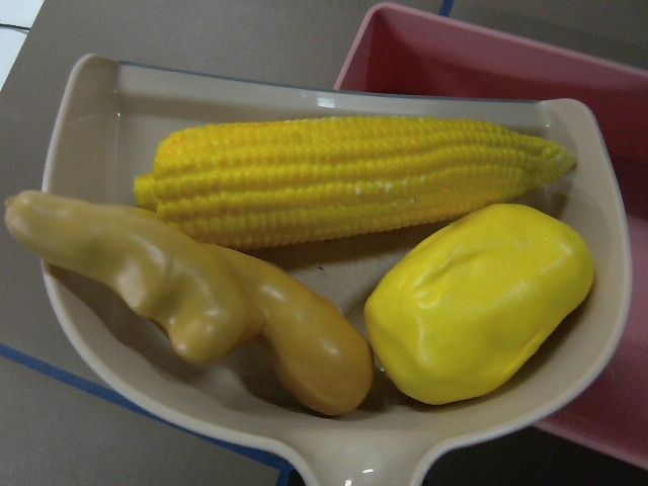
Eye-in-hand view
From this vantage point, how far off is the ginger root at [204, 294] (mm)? 144
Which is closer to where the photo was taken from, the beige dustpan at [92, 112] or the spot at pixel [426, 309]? spot at pixel [426, 309]
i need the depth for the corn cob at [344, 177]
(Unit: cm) 17.3
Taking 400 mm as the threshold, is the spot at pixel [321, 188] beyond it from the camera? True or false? false
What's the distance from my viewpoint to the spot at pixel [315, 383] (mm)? 157
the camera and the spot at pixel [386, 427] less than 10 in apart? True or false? true
